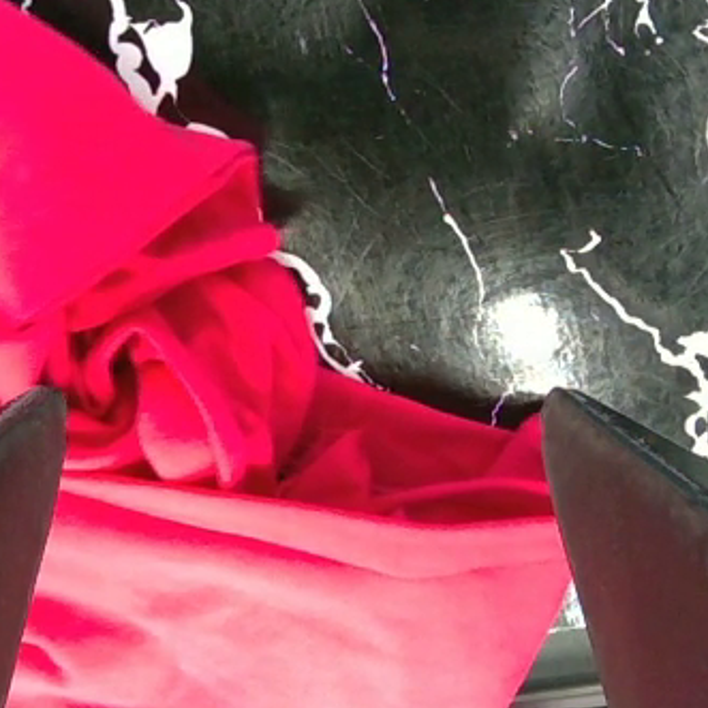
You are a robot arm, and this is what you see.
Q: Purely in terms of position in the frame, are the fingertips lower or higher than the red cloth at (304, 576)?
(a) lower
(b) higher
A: b
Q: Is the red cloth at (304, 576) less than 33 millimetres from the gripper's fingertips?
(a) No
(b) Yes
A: a
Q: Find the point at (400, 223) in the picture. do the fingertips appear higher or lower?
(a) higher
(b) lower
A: b
